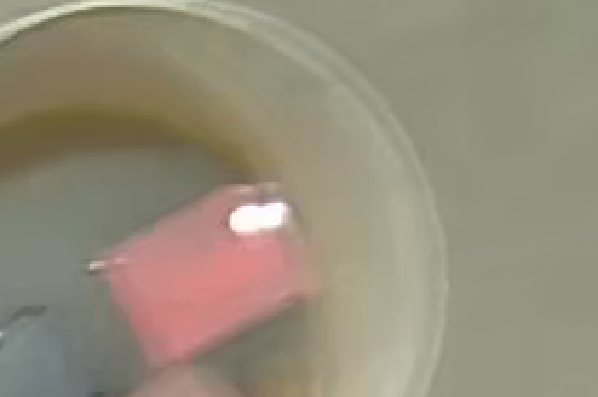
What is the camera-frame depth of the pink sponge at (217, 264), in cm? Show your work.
Edges: (124, 318), (297, 224)
True size across the line of sight ≈ 11.4 cm
Size in pixels = √((297 - 124)² + (318 - 224)²) = 197 px
Focal length ≈ 1700 px
Distance from the camera = focal length × true size / size in pixels = 1700 × 11.4 / 197 = 98.4 cm
